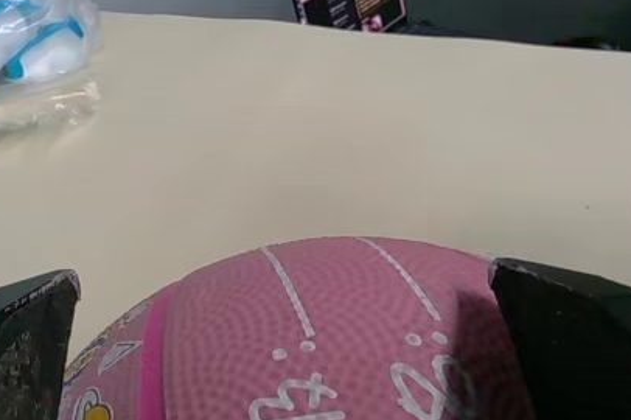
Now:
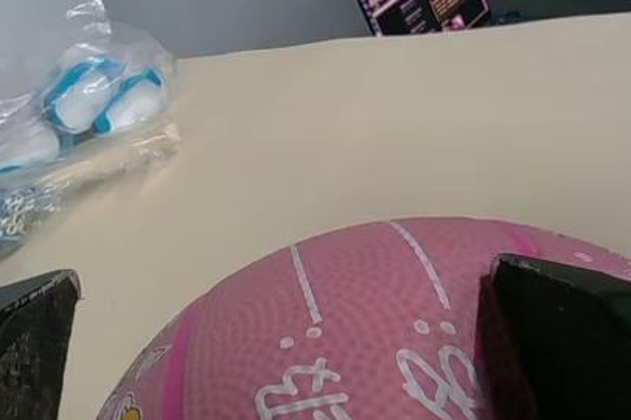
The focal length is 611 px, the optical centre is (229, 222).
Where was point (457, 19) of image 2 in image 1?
[376, 18]
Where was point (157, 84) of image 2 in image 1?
[79, 36]
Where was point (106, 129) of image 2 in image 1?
[18, 75]
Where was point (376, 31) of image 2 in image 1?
[302, 18]
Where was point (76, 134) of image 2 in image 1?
out of view
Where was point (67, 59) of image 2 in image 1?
out of view
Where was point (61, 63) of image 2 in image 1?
out of view
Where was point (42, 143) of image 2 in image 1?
out of view
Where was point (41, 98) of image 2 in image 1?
out of view
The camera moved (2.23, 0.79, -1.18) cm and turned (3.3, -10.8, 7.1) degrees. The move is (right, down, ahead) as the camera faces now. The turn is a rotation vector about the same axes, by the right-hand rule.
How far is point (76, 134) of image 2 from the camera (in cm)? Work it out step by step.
Match in image 1: out of view, so can't triangulate
Depth by eye ≈ 58.7 cm
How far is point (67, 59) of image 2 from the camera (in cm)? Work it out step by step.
Match in image 1: out of view, so can't triangulate
Depth by eye ≈ 62.4 cm
